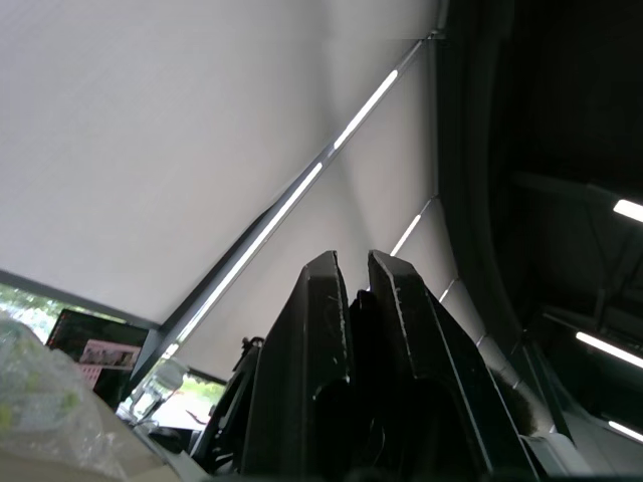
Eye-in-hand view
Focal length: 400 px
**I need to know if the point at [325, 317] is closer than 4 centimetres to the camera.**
no

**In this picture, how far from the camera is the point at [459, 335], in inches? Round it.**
approximately 3 inches

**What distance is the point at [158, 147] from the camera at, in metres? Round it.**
approximately 0.82 metres

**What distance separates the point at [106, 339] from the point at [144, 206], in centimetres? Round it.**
approximately 32 centimetres

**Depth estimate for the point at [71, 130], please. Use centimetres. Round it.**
approximately 68 centimetres

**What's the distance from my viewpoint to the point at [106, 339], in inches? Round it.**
approximately 35 inches

